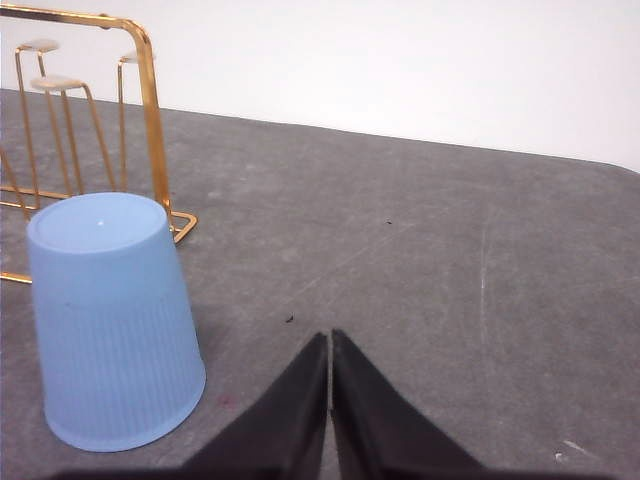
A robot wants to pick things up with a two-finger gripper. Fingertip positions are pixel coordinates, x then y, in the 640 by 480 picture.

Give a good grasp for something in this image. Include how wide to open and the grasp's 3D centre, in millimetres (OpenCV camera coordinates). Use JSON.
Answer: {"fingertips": [[5, 305], [203, 266]], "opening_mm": 84, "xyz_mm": [-101, 21, 212]}

